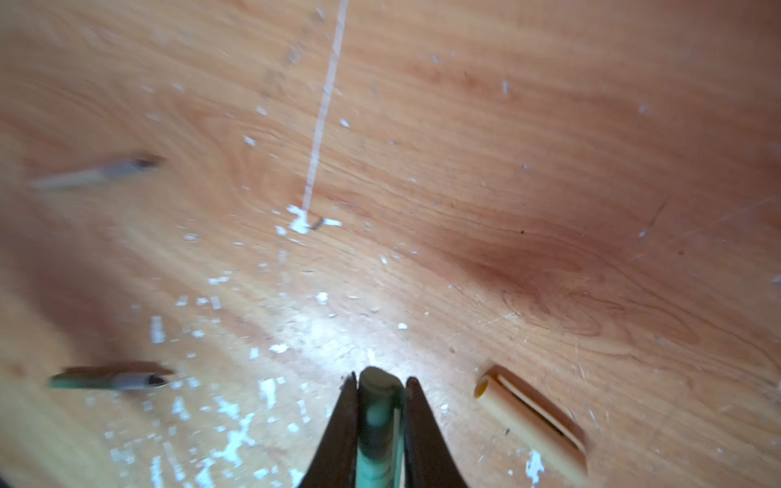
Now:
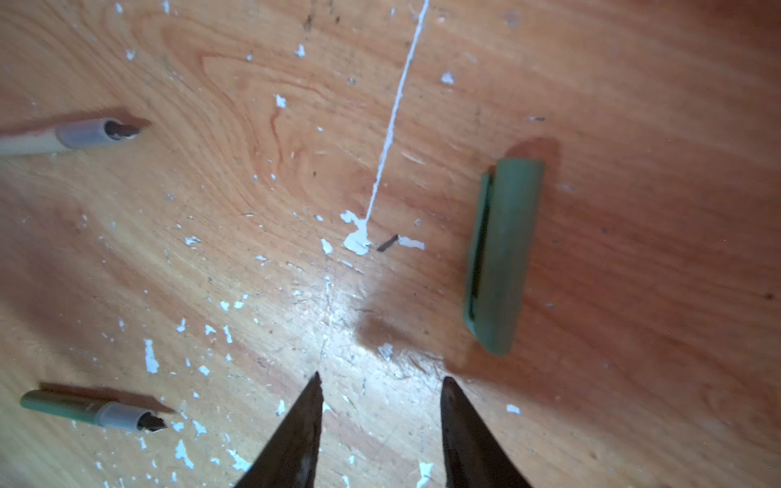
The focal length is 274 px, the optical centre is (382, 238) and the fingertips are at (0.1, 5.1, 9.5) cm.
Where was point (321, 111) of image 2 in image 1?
[274, 145]
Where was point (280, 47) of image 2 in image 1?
[249, 109]
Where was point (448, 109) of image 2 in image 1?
[346, 140]
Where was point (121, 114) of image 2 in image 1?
[143, 153]
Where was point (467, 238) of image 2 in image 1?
[364, 216]
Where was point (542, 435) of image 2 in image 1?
[421, 341]
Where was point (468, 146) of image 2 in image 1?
[359, 160]
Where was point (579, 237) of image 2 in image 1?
[424, 208]
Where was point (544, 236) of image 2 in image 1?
[405, 210]
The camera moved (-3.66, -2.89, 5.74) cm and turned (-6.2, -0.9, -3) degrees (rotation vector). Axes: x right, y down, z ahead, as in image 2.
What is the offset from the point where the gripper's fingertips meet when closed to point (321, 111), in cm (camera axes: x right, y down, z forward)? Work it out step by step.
In image 1: (274, 145)
Lens distortion: small
With the camera's turn undone = (274, 145) rotated by (6.2, 0.9, 3) degrees = (280, 105)
Shift in x = 280 - 321 = -41 px
Pixels from centre = 280 - 382 = -102 px
Depth = (focal length × move right - pixels from centre × move ahead) / shift = (274 × (-3.66) - (-102) × 5.74) / (-41) = (-1002.84 - (-585.48)) / (-41) = -417.36 / (-41) = 10.2 cm
Right of the camera ≈ -2.3 cm
Down from the camera ≈ -4.4 cm
Offset = (right, down, depth) - fingertips = (-2.3, -4.4, 10.2) - (0.1, 5.1, 9.5) = (-2.4, -9.5, 0.7) cm
Between the fingers? no
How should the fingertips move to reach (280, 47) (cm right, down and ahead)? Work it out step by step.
In image 1: (249, 109)
Lens distortion: small
With the camera's turn undone = (249, 109) rotated by (6.2, 0.9, 3) degrees = (254, 65)
Shift in x = 254 - 280 = -26 px
Pixels from centre = 254 - 382 = -128 px
Depth = (focal length × move right - pixels from centre × move ahead) / shift = (274 × (-3.66) - (-128) × 5.74) / (-26) = (-1002.84 - (-734.72)) / (-26) = -268.12 / (-26) = 10.3 cm
Right of the camera ≈ -3.8 cm
Down from the camera ≈ -6.7 cm
Offset = (right, down, depth) - fingertips = (-3.8, -6.7, 10.3) - (0.1, 5.1, 9.5) = (-3.9, -11.8, 0.8) cm
Between the fingers? no
